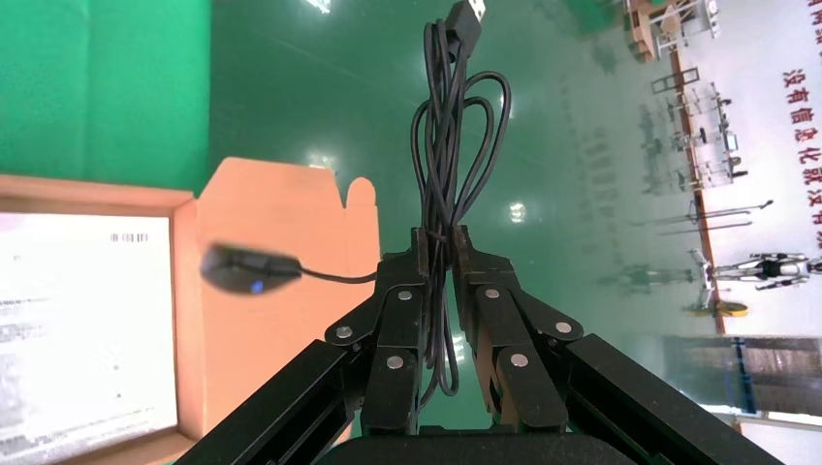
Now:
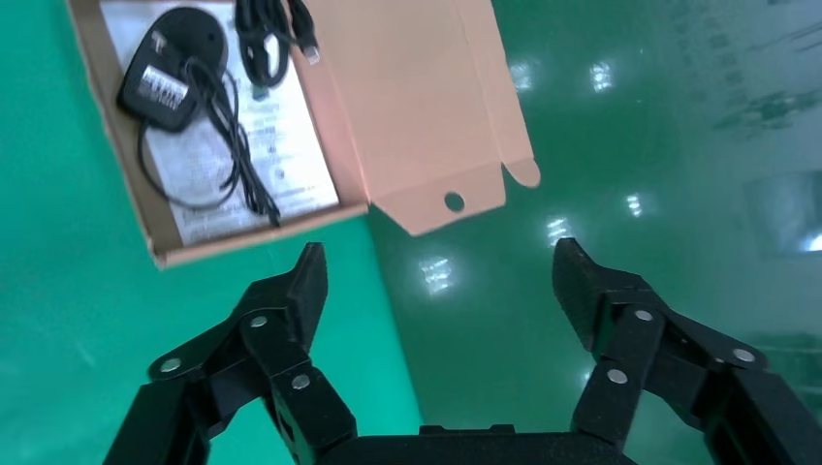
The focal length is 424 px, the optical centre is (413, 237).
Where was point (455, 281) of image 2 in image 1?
out of view
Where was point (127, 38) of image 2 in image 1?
out of view
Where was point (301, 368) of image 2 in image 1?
on the gripper
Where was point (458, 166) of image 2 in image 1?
hidden
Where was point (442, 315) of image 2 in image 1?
out of view
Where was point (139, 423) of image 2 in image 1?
on the gripper
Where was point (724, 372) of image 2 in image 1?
on the gripper
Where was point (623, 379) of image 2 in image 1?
on the gripper
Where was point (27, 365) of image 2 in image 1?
out of view
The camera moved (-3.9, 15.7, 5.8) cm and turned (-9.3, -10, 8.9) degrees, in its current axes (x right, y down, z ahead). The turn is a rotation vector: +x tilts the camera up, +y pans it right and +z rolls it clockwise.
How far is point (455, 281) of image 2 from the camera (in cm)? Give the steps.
In image 1: out of view, so can't triangulate
Depth ≈ 51.1 cm
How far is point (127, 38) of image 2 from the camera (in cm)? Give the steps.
In image 1: out of view, so can't triangulate
Depth ≈ 33.9 cm
